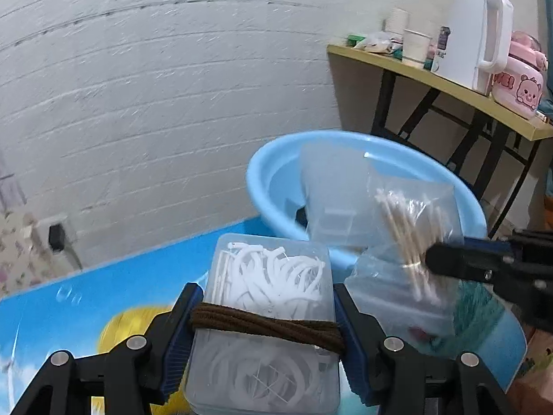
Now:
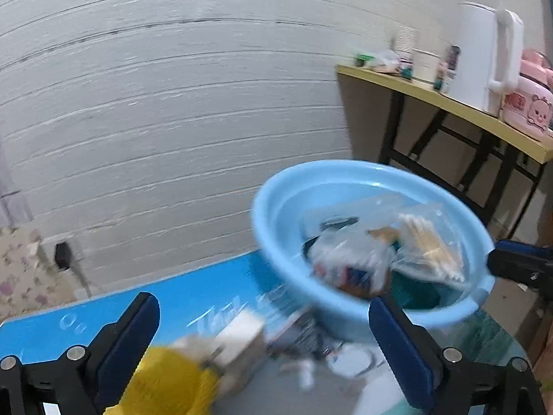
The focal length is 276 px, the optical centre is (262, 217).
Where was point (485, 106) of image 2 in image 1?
[474, 85]
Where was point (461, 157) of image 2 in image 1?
[453, 138]
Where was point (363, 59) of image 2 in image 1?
[354, 40]
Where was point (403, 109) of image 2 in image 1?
[394, 87]
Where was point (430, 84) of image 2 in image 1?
[420, 63]
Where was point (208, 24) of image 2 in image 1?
[202, 4]
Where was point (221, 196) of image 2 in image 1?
[214, 173]
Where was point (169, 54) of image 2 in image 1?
[163, 33]
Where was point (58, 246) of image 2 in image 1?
[51, 228]
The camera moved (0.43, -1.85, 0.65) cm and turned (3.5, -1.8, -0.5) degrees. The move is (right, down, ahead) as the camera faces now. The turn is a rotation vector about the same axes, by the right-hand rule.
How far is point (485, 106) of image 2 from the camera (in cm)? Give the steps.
In image 1: (474, 85)
Lens distortion: too large to triangulate
Depth by eye ≈ 35.0 cm
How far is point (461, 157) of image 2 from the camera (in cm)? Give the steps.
In image 1: (453, 138)
Lens distortion: too large to triangulate
Depth by eye ≈ 115.3 cm
